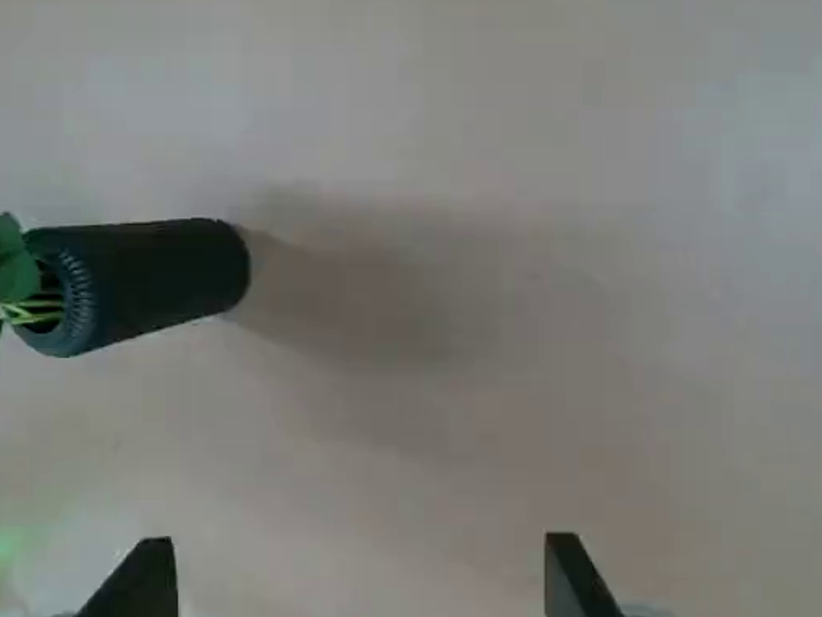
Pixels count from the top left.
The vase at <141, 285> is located 36.1 centimeters from the end effector's fingertips.
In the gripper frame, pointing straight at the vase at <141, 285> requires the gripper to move up.
